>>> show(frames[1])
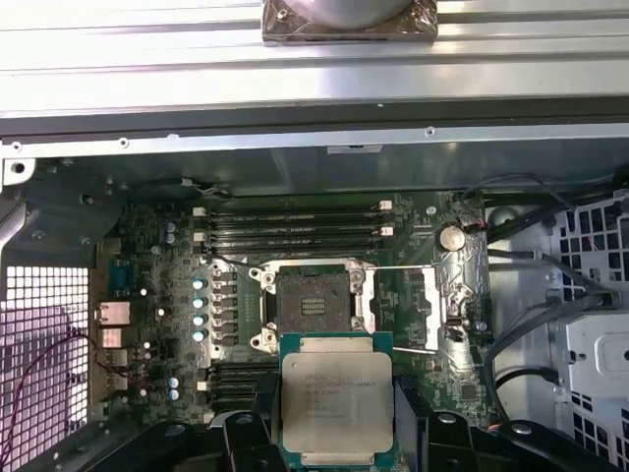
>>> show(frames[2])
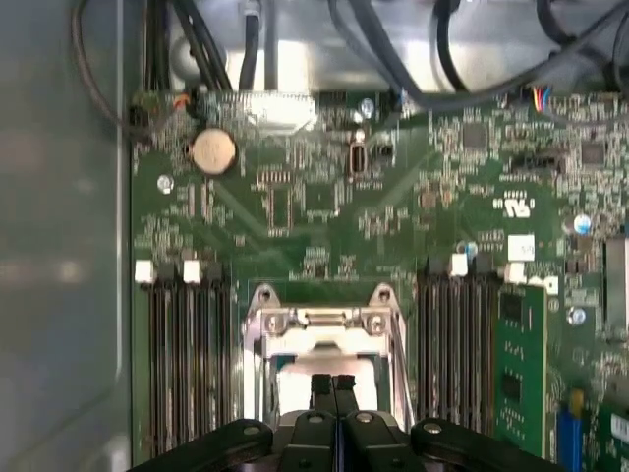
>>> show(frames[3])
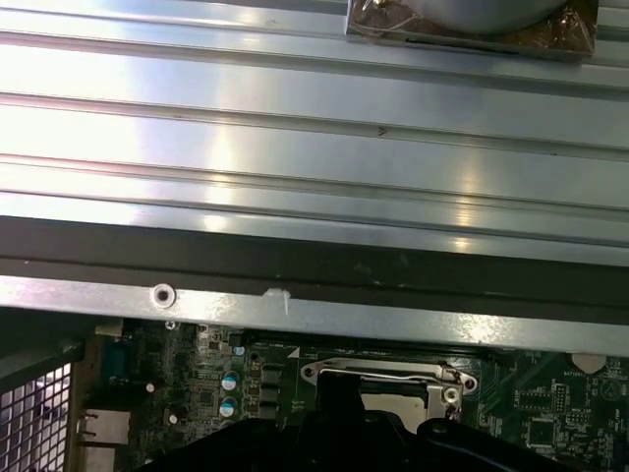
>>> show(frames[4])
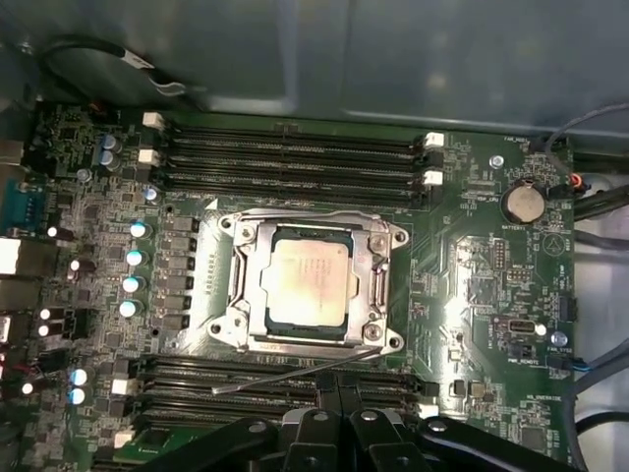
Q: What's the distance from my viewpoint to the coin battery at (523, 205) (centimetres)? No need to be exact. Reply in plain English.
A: From where the picture was taken, the coin battery at (523, 205) is about 21 cm away.
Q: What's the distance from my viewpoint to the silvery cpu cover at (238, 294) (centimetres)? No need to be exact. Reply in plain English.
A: From the viewpoint of this photo, the silvery cpu cover at (238, 294) is 20 cm away.
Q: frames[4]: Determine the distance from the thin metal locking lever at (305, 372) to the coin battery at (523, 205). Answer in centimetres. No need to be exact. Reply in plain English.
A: Going straight from the thin metal locking lever at (305, 372) to the coin battery at (523, 205) covers 15 cm.
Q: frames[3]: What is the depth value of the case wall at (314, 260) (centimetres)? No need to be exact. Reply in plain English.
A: From the look of it, the case wall at (314, 260) is 8 cm from the camera.
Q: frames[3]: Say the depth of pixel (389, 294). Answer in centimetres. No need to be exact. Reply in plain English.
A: In camera coordinates, pixel (389, 294) has a depth of 8 cm.
